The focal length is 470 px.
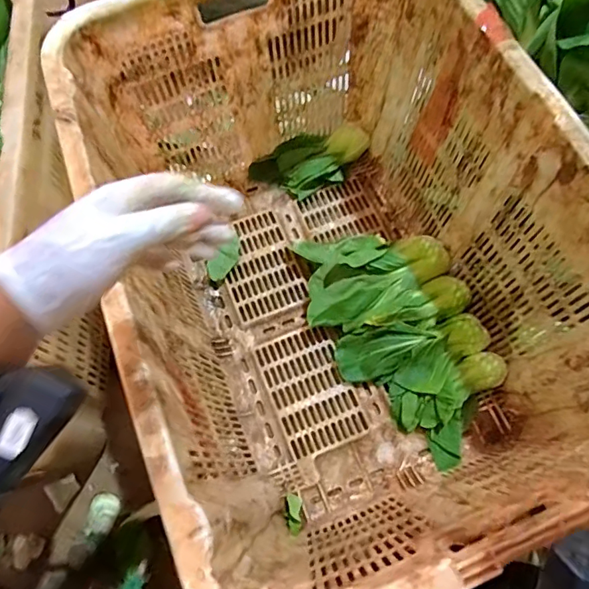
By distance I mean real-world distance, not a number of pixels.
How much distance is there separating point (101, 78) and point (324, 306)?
434 mm

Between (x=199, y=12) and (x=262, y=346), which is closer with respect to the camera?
(x=199, y=12)

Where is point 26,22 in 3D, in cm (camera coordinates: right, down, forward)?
(-31.4, -31.8, 55.1)

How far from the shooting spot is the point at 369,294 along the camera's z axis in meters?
0.724

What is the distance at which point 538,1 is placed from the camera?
68.0 cm

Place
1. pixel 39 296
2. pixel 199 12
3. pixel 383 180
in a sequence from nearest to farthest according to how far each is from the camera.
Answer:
pixel 39 296 → pixel 199 12 → pixel 383 180

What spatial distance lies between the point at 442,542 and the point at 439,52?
0.559 metres

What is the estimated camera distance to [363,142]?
0.830 metres

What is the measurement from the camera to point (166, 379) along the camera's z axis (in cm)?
43.8

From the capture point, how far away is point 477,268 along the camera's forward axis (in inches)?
27.51

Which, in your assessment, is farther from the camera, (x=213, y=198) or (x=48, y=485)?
(x=48, y=485)

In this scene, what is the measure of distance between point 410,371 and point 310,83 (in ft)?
1.557

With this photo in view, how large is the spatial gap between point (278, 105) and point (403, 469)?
0.599 metres

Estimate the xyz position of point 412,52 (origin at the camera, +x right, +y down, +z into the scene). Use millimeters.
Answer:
(162, -332, 648)

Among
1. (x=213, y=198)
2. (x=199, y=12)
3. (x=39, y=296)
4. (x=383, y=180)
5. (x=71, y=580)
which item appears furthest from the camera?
(x=383, y=180)

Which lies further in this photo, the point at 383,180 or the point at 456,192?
the point at 383,180

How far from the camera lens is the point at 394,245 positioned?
0.756 metres

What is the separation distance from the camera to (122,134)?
681 millimetres

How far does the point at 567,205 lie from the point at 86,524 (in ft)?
2.445

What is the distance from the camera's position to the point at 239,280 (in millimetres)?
801

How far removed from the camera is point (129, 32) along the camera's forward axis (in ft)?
1.897

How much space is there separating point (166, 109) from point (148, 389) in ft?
1.548

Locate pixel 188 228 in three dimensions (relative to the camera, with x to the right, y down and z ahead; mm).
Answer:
(-62, -38, 274)
